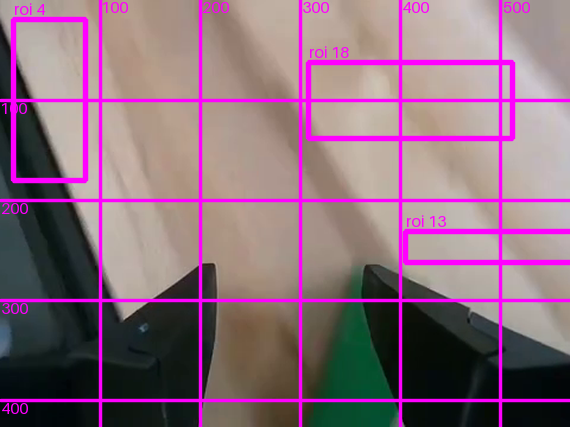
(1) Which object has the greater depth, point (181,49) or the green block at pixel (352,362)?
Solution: point (181,49)
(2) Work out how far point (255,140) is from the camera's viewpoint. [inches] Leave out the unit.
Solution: 5.8
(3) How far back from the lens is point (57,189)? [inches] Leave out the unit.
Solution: 5.7
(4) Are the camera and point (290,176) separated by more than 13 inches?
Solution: No.
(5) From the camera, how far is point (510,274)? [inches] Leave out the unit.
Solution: 5.3
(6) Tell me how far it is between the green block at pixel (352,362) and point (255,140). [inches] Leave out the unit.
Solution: 3.4
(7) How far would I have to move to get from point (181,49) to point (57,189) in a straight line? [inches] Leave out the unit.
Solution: 3.0
